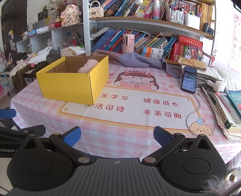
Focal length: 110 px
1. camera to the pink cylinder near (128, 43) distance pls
approx. 27.2in
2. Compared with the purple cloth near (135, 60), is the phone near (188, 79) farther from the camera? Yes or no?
no
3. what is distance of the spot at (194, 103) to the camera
approx. 15.6in
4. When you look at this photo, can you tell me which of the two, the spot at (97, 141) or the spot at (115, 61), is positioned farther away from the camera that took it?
the spot at (115, 61)
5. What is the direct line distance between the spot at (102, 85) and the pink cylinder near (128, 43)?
approx. 16.6in
